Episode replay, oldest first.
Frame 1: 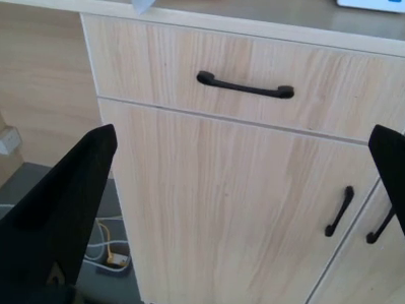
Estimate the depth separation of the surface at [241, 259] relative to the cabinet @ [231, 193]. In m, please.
The additional distance from the camera to the surface at [241, 259], beyond the cabinet @ [231, 193], is 0.15 m.
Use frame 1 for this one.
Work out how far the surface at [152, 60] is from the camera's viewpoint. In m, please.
The estimated depth of the surface at [152, 60] from the camera is 0.47 m.
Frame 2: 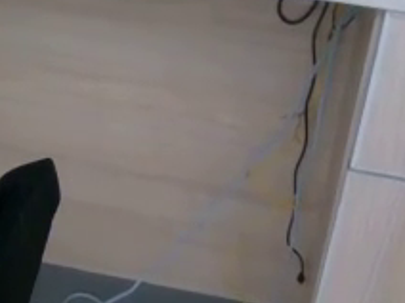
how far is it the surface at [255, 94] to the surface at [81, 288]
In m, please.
The distance separating the surface at [255, 94] and the surface at [81, 288] is roughly 0.64 m.
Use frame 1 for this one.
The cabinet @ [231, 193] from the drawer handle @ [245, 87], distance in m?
As the crow flies, the cabinet @ [231, 193] to the drawer handle @ [245, 87] is 0.24 m.
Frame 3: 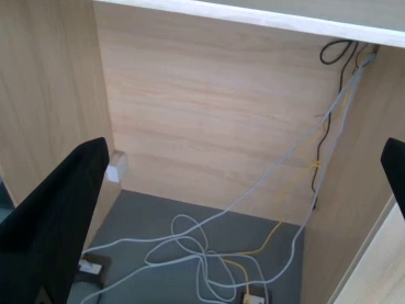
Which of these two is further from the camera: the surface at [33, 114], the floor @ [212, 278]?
Out of the surface at [33, 114] and the floor @ [212, 278], the one further from the camera is the floor @ [212, 278].
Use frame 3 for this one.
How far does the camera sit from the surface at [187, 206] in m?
From the lens, the surface at [187, 206] is about 1.44 m away.
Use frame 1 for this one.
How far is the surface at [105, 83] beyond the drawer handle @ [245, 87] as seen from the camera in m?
The depth gap between the drawer handle @ [245, 87] and the farther surface at [105, 83] is 0.07 m.
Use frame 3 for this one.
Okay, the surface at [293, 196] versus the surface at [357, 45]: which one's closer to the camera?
Between the surface at [293, 196] and the surface at [357, 45], the lens is nearest to the surface at [357, 45].
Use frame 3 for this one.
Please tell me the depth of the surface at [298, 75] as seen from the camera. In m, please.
The camera sees the surface at [298, 75] at a depth of 1.01 m.
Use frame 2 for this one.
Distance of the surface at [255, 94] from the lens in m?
The depth of the surface at [255, 94] is 1.05 m.
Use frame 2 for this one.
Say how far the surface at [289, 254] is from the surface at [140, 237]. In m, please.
The actual distance between the surface at [289, 254] and the surface at [140, 237] is close to 0.32 m.
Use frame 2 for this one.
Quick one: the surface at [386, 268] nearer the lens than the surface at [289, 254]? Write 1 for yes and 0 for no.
1
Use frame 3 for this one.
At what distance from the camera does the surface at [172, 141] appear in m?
The range from the camera to the surface at [172, 141] is 1.28 m.
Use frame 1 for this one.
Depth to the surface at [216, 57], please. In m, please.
Relative to the camera, the surface at [216, 57] sits at a depth of 0.45 m.
